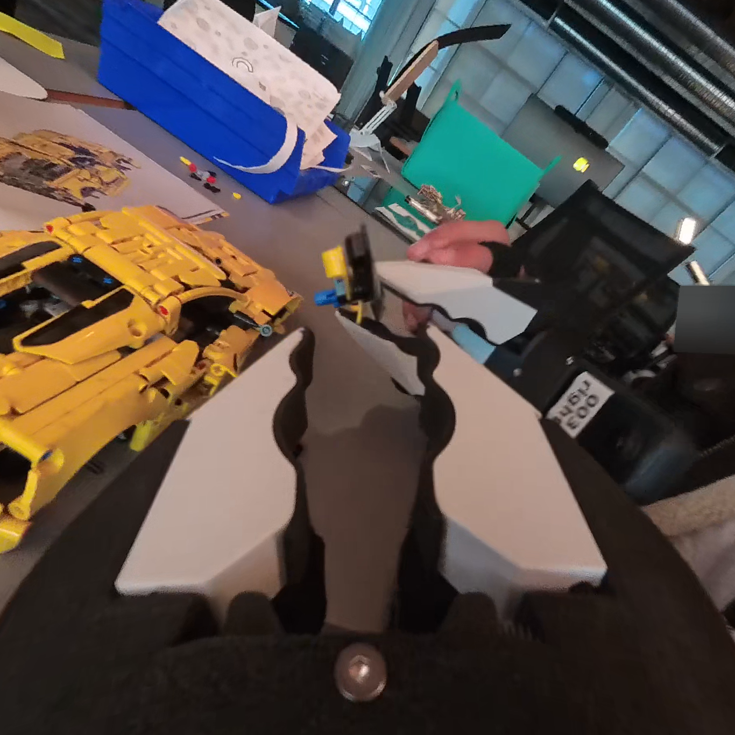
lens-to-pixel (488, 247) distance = 23 cm
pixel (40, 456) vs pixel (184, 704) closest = Pixel (184, 704)
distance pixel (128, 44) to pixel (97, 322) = 52 cm
